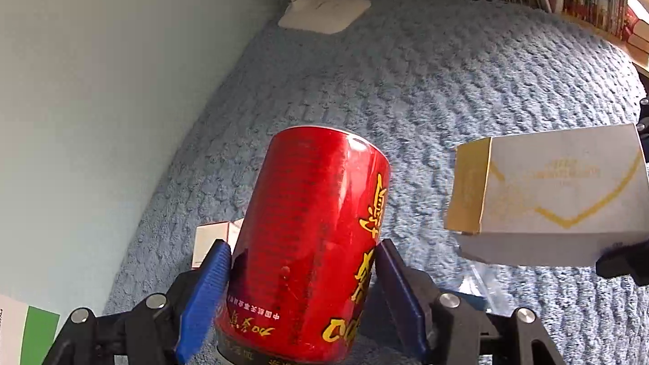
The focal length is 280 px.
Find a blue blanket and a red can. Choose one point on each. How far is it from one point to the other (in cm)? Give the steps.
Blue blanket: at (461, 87), depth ≈ 27.7 cm
Red can: at (307, 250), depth ≈ 9.5 cm
Gap across the image ≈ 22.9 cm
Depth gap = 27.7 - 9.5 = 18.2 cm
Straight-line distance = sqrt(gap across the image^2 + depth gap^2) = sqrt(22.9^2 + 18.2^2) = 29.3 cm
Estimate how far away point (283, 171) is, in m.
0.111
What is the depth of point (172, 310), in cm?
7.0
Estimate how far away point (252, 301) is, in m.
0.092
